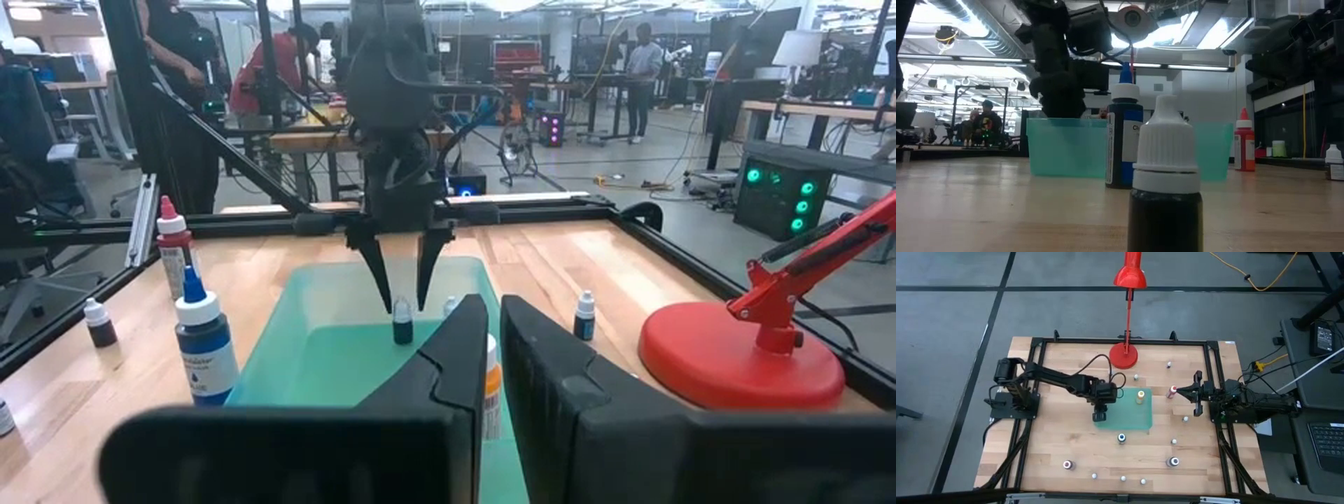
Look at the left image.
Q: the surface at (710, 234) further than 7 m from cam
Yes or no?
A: No.
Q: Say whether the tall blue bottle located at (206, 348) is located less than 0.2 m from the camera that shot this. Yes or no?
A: No.
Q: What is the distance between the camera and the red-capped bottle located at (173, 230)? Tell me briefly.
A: 0.37 m from the camera.
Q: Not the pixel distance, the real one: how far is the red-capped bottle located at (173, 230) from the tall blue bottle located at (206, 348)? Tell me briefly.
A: Close to 0.14 m.
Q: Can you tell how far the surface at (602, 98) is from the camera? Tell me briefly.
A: It's about 4.59 m away.
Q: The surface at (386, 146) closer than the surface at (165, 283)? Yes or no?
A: Yes.
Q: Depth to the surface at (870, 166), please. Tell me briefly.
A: Looks like 2.90 m.
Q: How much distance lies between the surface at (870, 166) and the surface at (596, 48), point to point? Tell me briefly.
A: Close to 2.31 m.
